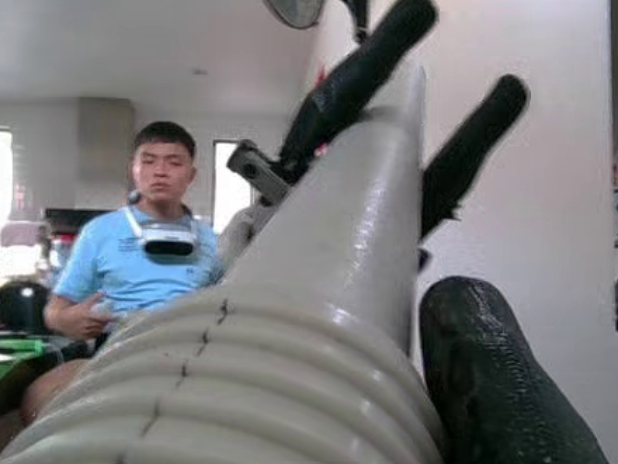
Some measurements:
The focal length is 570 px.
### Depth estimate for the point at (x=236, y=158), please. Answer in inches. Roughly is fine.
9 in.

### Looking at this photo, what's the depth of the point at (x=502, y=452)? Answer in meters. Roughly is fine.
0.07 m.

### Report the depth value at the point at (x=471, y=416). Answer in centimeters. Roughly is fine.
7 cm.

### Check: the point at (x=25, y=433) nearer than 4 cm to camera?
Nope.

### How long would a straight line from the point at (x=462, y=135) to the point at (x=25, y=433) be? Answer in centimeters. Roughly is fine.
17 cm.

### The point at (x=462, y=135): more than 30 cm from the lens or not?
Nope.

